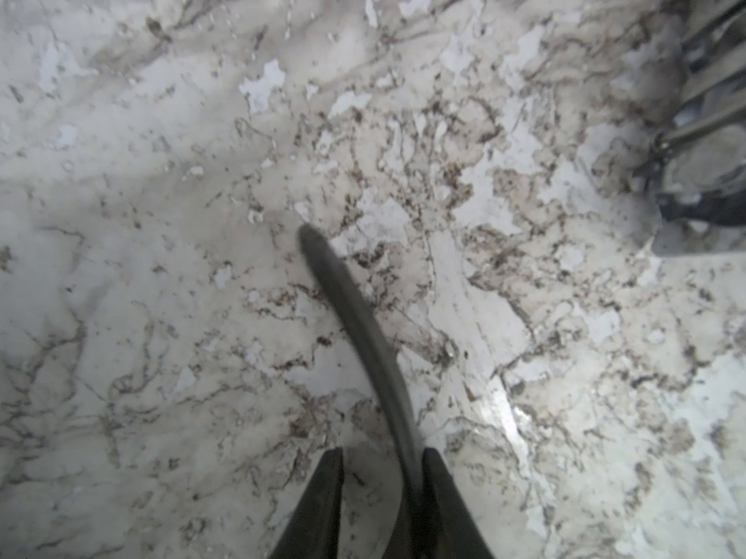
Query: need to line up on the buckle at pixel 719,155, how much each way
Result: Right by 80 millimeters; up by 81 millimeters.
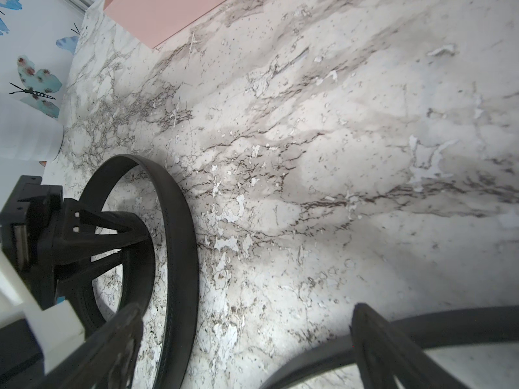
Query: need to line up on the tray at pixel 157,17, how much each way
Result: Left by 109 millimeters; up by 151 millimeters.
